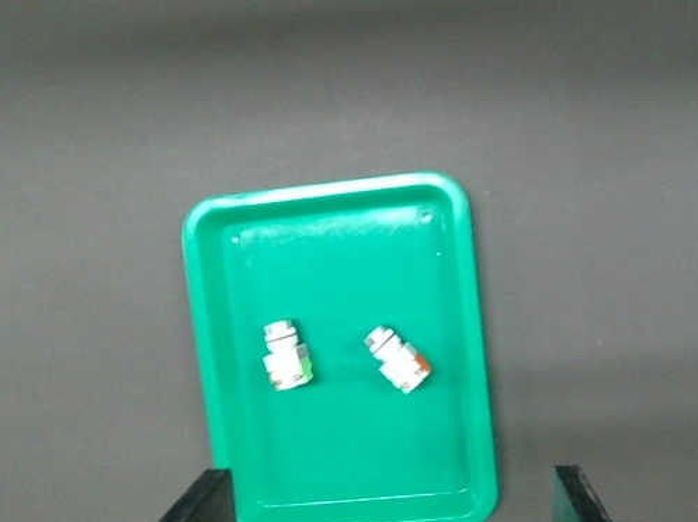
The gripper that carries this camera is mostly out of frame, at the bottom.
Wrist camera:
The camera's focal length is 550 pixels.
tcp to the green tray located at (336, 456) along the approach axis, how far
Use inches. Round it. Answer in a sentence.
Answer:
Looking down the gripper's axis, the fingertips are behind the green tray located at (336, 456) by 14 in.
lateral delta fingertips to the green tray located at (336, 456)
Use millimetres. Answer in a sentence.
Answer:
To be in line with the green tray located at (336, 456), the fingertips should slide 83 mm left.
